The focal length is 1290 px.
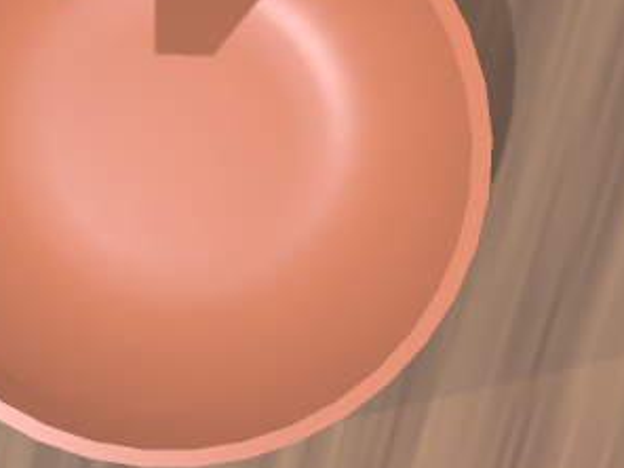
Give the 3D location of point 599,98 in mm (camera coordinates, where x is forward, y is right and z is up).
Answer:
(221, 48, 23)

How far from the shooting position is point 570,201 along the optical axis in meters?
0.225

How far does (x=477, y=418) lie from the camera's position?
0.233 meters

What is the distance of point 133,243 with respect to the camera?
216 mm

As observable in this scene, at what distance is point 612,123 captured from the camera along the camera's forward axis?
8.76 inches

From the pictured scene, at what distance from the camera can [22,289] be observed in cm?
21.3

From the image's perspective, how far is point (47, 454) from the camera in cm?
22.8

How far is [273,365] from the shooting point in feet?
0.707

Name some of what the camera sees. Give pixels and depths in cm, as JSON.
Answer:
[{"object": "bowl", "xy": [167, 146], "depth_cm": 21.3}]

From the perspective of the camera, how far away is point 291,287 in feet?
0.719

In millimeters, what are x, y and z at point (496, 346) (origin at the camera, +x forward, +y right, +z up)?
(230, 32, -20)
